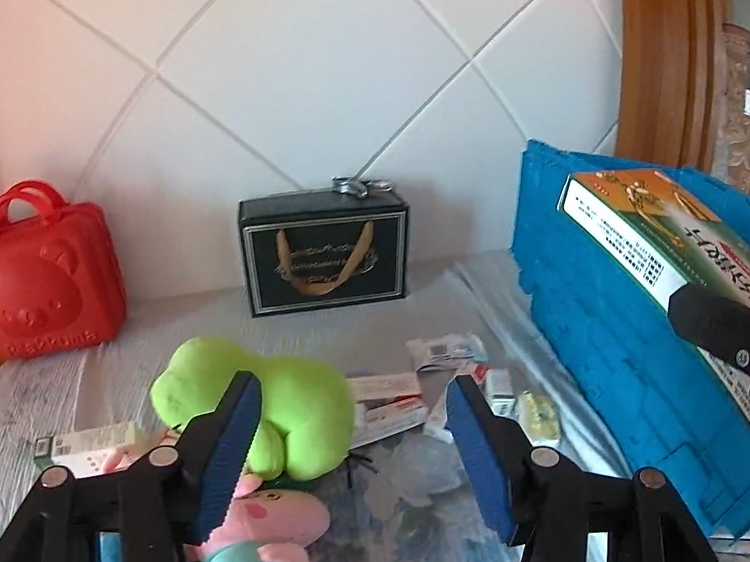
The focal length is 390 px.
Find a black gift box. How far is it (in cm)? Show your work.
Position in the image: (314, 249)
Endpoints: (242, 255), (407, 234)
Apparent span = √((407 − 242)² + (255 − 234)²) = 166 px
Physical span ≈ 27.0 cm
Depth = focal length × physical span ÷ apparent span = 390 × 27.0 ÷ 166 = 63.4 cm
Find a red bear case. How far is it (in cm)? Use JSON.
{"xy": [41, 278], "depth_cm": 46.4}
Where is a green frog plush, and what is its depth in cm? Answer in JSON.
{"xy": [304, 433], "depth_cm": 33.3}
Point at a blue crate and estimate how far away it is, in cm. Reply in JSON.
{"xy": [664, 405], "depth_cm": 24.8}
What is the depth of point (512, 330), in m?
0.60
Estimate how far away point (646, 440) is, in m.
0.27
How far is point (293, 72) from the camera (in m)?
0.60
